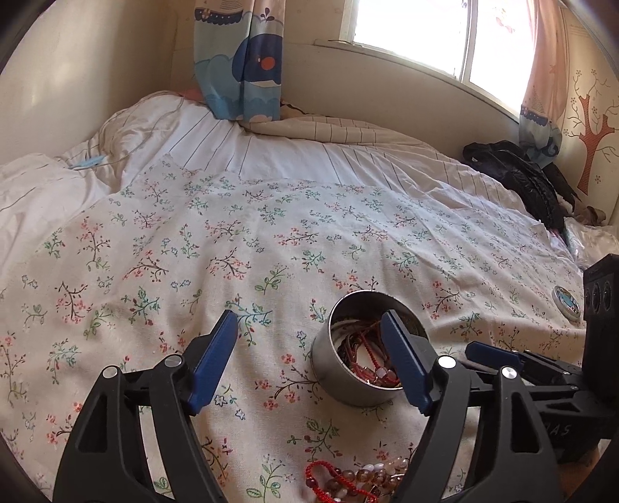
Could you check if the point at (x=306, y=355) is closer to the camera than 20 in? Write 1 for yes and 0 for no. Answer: 1
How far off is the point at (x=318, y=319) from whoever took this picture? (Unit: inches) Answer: 9.2 in
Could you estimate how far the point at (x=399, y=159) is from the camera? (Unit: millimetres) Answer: 692 mm
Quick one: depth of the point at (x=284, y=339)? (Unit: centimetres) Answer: 20.4 cm
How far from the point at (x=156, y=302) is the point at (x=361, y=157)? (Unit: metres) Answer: 0.658 m
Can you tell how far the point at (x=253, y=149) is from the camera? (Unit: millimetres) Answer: 645 mm
